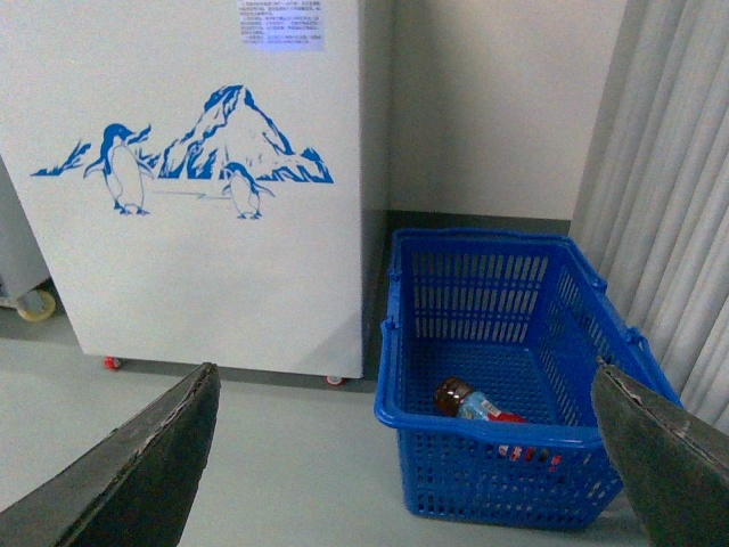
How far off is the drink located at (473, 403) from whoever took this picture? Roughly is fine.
717 mm
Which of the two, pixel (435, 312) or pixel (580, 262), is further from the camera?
pixel (435, 312)
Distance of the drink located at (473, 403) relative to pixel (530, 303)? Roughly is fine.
268 mm
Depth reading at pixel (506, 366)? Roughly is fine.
873 mm
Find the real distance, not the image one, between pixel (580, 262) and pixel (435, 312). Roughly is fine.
291 mm
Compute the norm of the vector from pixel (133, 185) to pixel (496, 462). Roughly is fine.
595 mm
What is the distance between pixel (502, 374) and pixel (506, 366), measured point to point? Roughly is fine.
24 mm
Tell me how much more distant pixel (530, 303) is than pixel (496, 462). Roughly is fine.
330 mm
